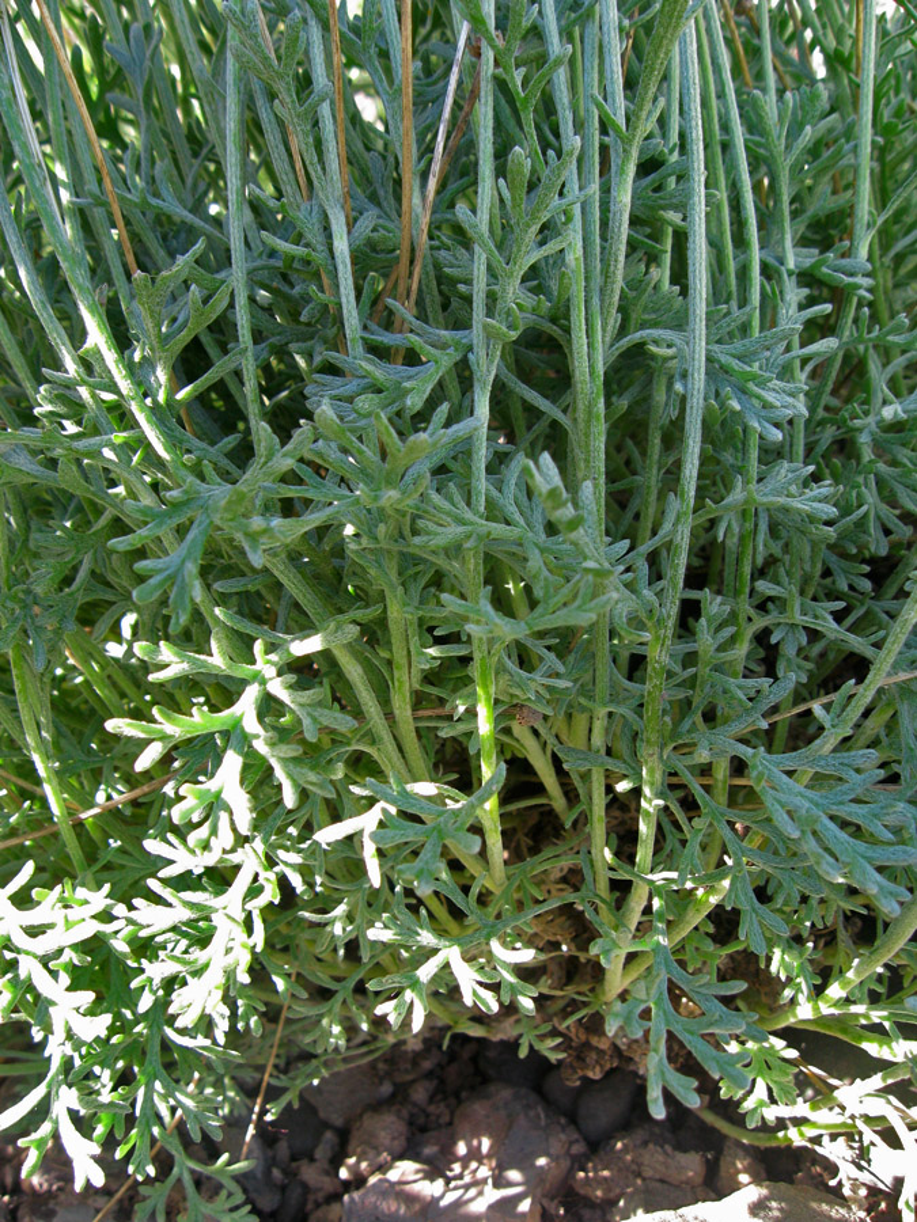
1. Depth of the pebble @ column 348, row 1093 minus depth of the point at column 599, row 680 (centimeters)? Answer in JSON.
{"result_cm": 8.1}
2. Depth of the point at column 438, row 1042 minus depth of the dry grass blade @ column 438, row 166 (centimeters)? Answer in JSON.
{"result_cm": 8.6}
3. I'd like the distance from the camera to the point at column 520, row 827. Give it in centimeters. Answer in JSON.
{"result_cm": 31.6}
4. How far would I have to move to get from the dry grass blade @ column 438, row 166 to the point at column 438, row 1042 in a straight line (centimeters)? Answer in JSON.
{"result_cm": 21.3}
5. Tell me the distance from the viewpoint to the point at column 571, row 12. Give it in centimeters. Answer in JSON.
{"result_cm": 27.5}
